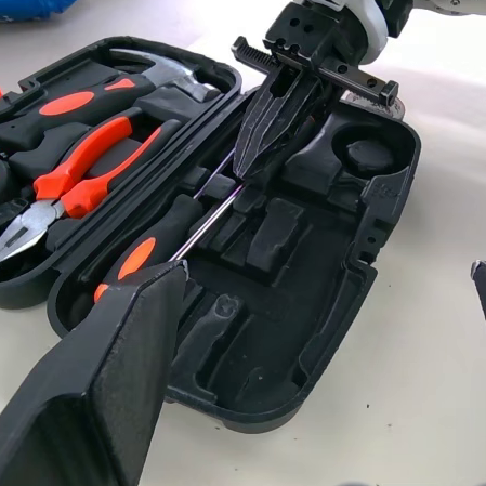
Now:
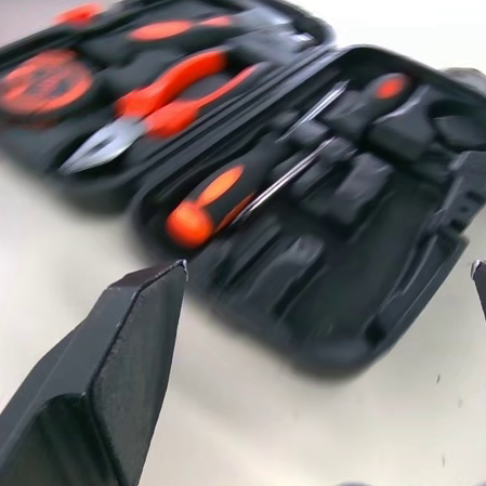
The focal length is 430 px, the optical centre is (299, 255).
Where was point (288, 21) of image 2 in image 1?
[192, 71]
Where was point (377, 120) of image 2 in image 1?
[286, 160]
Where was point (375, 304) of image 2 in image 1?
[300, 345]
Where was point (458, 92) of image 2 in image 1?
[361, 116]
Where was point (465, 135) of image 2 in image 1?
[372, 160]
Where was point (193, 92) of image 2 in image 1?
[105, 163]
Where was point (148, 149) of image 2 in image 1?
[65, 232]
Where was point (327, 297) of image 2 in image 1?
[254, 346]
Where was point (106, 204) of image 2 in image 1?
[28, 296]
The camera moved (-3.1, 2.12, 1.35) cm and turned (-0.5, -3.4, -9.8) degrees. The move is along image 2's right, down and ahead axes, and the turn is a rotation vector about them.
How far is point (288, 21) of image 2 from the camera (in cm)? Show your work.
Match in image 1: (192, 71)
Lens distortion: small
With the camera's turn undone = (192, 71) rotated by (0.5, 3.4, 9.8) degrees = (251, 55)
Shift in x = 251 - 288 = -37 px
Pixels from centre = 251 - 299 = -48 px
Depth = (focal length * move right - pixels from centre * move ahead) / shift = (430 * (-3.1) - (-48) * 1.35) / (-37) = (-1333 - (-64.8)) / (-37) = -1268.2 / (-37) = 34.3 cm
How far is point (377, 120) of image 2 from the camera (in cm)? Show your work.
Match in image 1: (286, 160)
Lens distortion: small
With the camera's turn undone = (286, 160) rotated by (0.5, 3.4, 9.8) degrees = (328, 157)
Shift in x = 328 - 377 = -49 px
Pixels from centre = 328 - 299 = 29 px
Depth = (focal length * move right - pixels from centre * move ahead) / shift = (430 * (-3.1) - 29 * 1.35) / (-49) = (-1333 - 39.15) / (-49) = -1372.15 / (-49) = 28.0 cm
